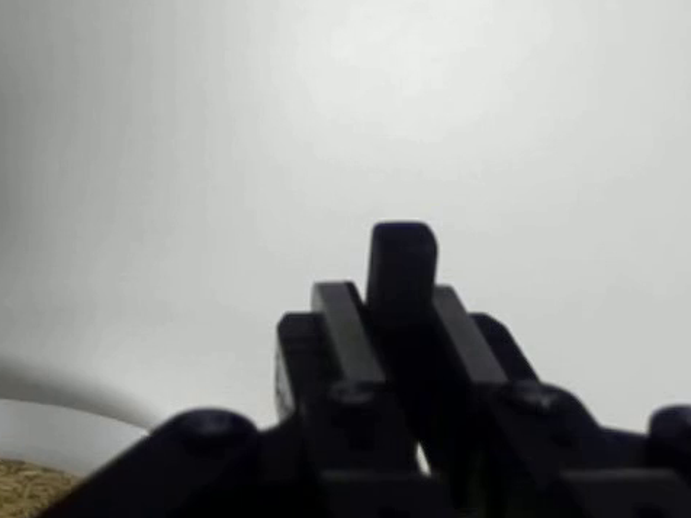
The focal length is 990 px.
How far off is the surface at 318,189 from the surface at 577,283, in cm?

Estimated: 10.5 cm.

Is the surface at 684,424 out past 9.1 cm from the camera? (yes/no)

Yes

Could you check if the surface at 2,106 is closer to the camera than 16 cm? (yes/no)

No

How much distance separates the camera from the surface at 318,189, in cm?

It's about 33.6 cm away.

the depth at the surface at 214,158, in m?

Maybe 0.322 m.

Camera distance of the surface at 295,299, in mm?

That's 345 mm.

